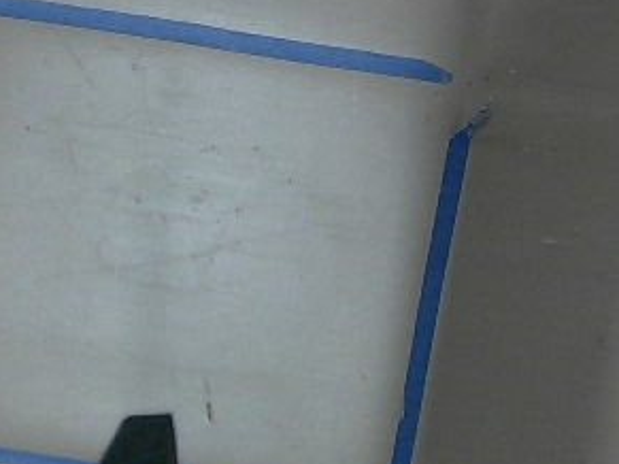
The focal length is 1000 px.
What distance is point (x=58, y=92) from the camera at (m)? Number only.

0.477

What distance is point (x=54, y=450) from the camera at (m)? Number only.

0.544

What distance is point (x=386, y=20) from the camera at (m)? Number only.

0.448

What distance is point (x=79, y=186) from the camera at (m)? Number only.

0.492

